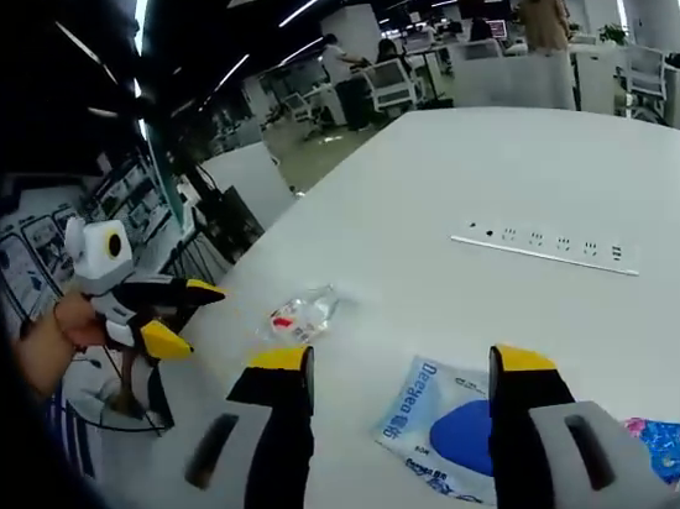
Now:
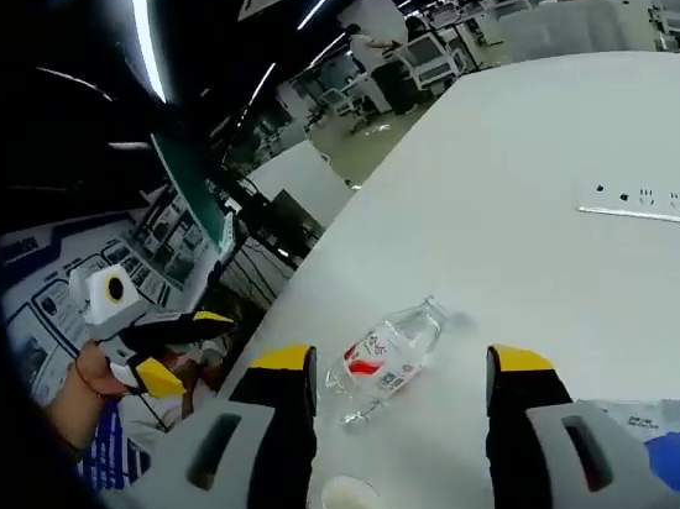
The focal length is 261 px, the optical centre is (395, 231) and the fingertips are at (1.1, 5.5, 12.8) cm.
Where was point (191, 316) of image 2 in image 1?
[183, 282]
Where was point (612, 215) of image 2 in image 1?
[475, 245]
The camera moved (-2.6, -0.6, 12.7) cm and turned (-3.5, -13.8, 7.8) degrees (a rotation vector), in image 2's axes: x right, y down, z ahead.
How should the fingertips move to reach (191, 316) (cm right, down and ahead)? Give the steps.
Match in image 1: (183, 282)
Lens distortion: too large to triangulate
Depth ≈ 19.5 cm
Right of the camera ≈ -21.0 cm
Down from the camera ≈ 8.8 cm
From the fingertips = (right, down, depth) - fingertips = (-21.0, 8.8, 19.5) - (1.1, 5.5, 12.8) = (-22.1, 3.3, 6.7) cm
Between the fingers? no
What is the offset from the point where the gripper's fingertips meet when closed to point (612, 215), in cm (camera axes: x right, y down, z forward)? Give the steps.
Match in image 1: (475, 245)
Lens distortion: too large to triangulate
Depth ≈ 20.2 cm
Right of the camera ≈ 22.6 cm
Down from the camera ≈ -1.6 cm
From the fingertips = (right, down, depth) - fingertips = (22.6, -1.6, 20.2) - (1.1, 5.5, 12.8) = (21.5, -7.1, 7.4) cm
Between the fingers? no
